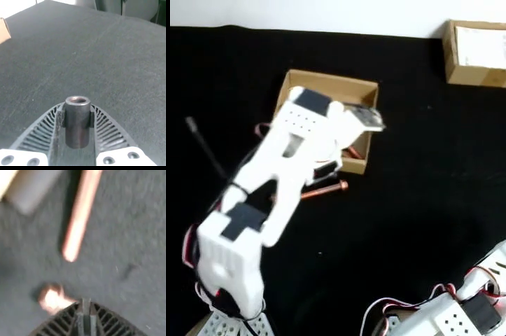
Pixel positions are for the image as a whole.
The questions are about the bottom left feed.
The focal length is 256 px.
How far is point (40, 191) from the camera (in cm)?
13.7
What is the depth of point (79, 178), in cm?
14.8
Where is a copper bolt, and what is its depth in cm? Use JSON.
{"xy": [53, 299], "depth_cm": 18.7}
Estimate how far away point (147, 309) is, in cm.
21.1
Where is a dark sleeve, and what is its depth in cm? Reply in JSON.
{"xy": [39, 175], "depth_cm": 13.1}
